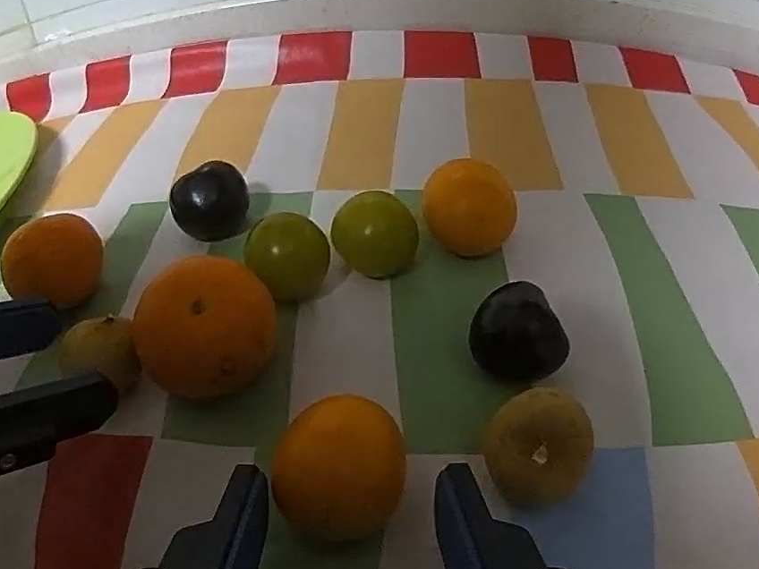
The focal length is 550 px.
Could you tell me the width of the small orange near (337, 465)? -> 29 mm
Distance of the striped cloth from the lens? -> 171 mm
Which is further into the scene, the small orange near (337, 465) or the big orange near (207, 326)? -> the big orange
